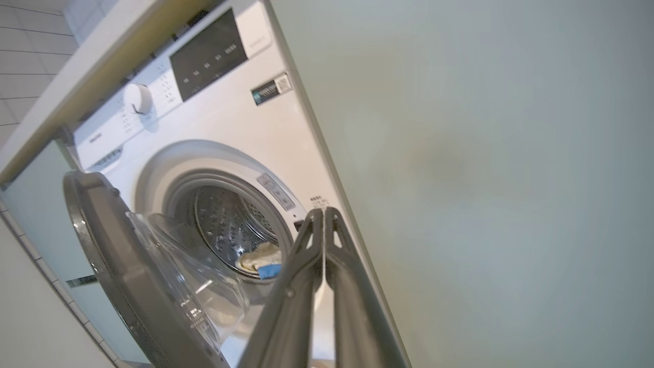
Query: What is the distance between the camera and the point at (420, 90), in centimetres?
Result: 29.7 cm
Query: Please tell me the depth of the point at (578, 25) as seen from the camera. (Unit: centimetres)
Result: 23.2 cm
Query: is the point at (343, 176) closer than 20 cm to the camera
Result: no
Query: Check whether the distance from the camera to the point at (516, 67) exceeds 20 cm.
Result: yes
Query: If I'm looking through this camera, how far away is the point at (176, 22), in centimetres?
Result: 40.8 cm
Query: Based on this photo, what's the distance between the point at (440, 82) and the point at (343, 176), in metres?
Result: 0.171 m
